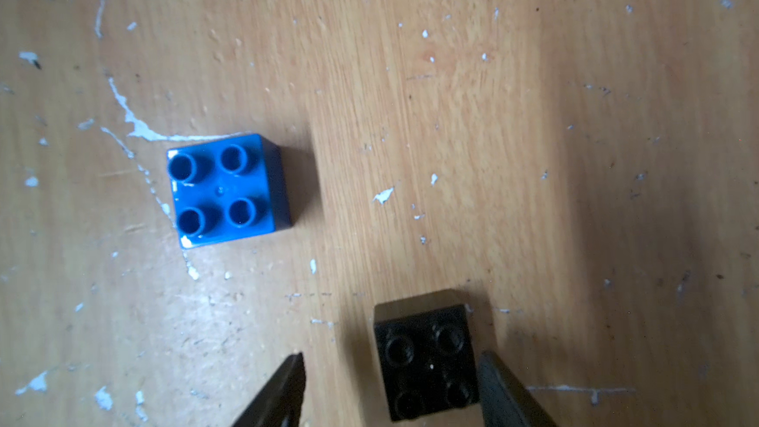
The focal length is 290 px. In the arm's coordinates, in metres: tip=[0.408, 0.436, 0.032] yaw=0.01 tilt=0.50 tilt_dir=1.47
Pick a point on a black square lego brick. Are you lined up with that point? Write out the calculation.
Black square lego brick: at (427, 364)
Spot straight below the gripper: (385, 368)
Gap right in the image ~ 0.013 m
Gap up in the image ~ 0.001 m
Image right, in the arm's axes = (cos(yaw), sin(yaw)) = (cos(0.01), sin(0.01)) = (1.000, 0.010)
Image up, in the arm's axes = (-sin(yaw), cos(yaw)) = (-0.010, 1.000)
Move = gap right * image right + gap up * image up = 0.013 * (1.000, 0.010) + 0.001 * (-0.010, 1.000) = (0.013, 0.001) m
Goal = tip + move = (0.408, 0.436) + (0.013, 0.001) = (0.421, 0.437) m
Length of the move = sqrt(0.013**2 + 0.001**2) = 0.013 m
Lined up (within 0.02 m)? 0.013 < 0.02, so yes
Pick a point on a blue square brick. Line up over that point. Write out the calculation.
Blue square brick: at (227, 190)
Spot straight below the gripper: (385, 368)
Gap right in the image ~ -0.051 m
Gap up in the image ~ 0.054 m
Image right, in the arm's axes = (cos(yaw), sin(yaw)) = (cos(0.01), sin(0.01)) = (1.000, 0.010)
Image up, in the arm's axes = (-sin(yaw), cos(yaw)) = (-0.010, 1.000)
Move = gap right * image right + gap up * image up = -0.051 * (1.000, 0.010) + 0.054 * (-0.010, 1.000) = (-0.052, 0.053) m
Goal = tip + move = (0.408, 0.436) + (-0.052, 0.053) = (0.356, 0.489) m
Length of the move = sqrt((-0.052)**2 + 0.053**2) = 0.074 m
Lined up already (within 0.02 m)? 0.074 >= 0.02, so no
